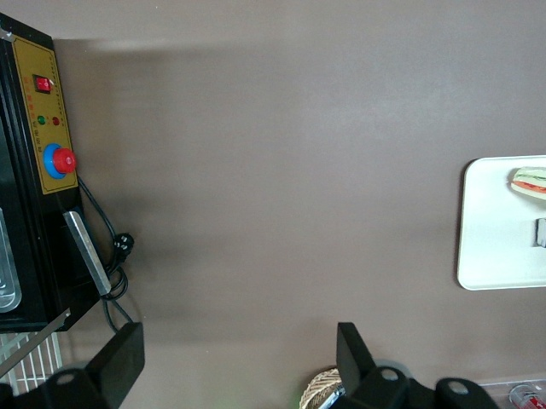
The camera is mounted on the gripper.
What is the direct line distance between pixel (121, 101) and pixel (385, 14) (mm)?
About 472 mm.
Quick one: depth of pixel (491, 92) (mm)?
About 578 mm.
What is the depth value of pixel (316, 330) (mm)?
About 671 mm.
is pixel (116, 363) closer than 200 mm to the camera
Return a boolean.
True
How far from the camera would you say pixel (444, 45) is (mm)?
About 562 mm.
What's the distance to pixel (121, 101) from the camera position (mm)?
About 572 mm.
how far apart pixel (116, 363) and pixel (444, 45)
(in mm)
About 657 mm.
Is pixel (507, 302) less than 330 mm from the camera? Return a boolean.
False
